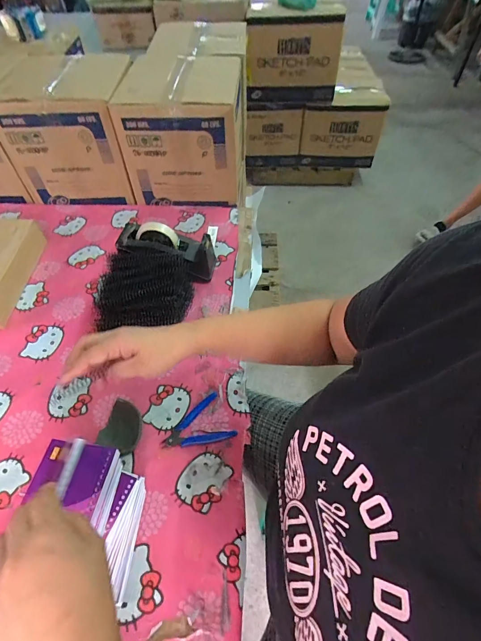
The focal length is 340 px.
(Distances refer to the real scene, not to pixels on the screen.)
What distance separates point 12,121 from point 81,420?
0.69m

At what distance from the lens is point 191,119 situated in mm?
733

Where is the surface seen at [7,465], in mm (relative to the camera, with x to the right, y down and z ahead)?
(-371, 231, 539)

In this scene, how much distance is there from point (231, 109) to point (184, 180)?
19.9 cm

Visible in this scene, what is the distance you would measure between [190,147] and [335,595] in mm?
823

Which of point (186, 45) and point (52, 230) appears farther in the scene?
point (186, 45)

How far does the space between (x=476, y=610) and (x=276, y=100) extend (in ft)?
6.75

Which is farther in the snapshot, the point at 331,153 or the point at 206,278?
the point at 331,153

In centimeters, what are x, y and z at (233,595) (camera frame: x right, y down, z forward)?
(-1.0, 35.8, 44.0)

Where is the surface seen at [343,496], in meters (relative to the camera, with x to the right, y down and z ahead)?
(0.080, 0.136, 0.260)

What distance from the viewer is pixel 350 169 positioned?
206.5 cm

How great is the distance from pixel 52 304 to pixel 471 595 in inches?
30.95

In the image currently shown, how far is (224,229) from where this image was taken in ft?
2.82

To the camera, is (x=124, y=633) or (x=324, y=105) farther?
(x=324, y=105)

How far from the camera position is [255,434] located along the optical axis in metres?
0.63

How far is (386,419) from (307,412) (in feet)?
0.31

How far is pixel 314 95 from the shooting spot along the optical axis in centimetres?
171.6

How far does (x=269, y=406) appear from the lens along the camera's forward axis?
0.66 metres

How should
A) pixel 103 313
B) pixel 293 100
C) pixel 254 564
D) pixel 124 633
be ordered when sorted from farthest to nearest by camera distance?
pixel 293 100, pixel 254 564, pixel 103 313, pixel 124 633

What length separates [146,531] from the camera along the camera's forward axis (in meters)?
0.49

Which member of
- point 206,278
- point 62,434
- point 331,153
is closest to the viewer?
point 62,434

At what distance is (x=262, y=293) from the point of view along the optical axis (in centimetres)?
151.6

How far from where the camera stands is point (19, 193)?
36.03 inches
